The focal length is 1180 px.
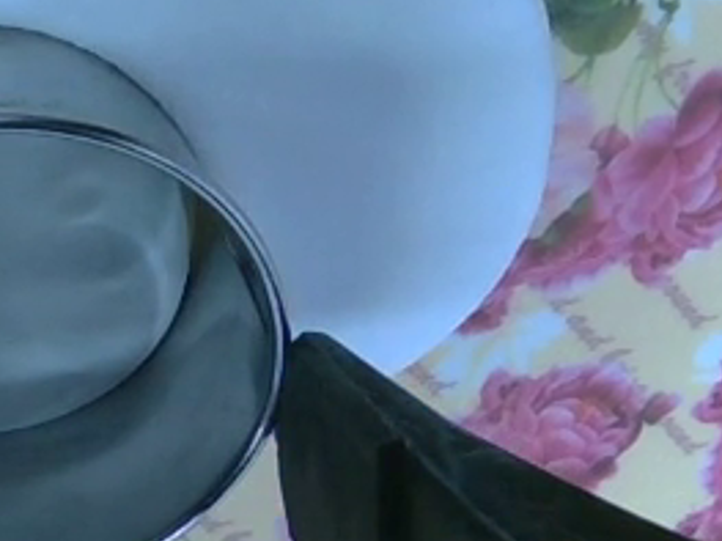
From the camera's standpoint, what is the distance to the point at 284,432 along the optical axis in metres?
0.144

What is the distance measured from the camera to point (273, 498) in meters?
0.205

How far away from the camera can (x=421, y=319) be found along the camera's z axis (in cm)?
18.8

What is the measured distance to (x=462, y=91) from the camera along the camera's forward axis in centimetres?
16.7

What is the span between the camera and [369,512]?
0.105 m

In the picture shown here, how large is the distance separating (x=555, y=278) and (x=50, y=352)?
8.2 centimetres

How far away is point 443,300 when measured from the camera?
0.614 ft

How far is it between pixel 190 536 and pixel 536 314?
2.68 inches

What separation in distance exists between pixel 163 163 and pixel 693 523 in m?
0.144

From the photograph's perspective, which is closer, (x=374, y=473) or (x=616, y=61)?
(x=374, y=473)

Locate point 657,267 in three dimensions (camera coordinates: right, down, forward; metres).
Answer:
(0.045, -0.001, 0.208)

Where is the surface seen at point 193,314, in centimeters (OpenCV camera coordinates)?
(-2.4, 0.6, 17.1)

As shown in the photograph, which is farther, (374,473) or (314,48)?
(314,48)

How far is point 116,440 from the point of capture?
0.171 meters

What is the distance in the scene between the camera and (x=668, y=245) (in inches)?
8.13

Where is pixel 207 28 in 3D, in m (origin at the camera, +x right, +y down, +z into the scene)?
(-0.020, -0.031, 0.151)

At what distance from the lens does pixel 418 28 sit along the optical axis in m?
0.159

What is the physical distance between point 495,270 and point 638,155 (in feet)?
0.095

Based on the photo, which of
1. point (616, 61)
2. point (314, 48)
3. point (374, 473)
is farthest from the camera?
point (616, 61)

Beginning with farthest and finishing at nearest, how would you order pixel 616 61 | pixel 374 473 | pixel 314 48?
pixel 616 61
pixel 314 48
pixel 374 473
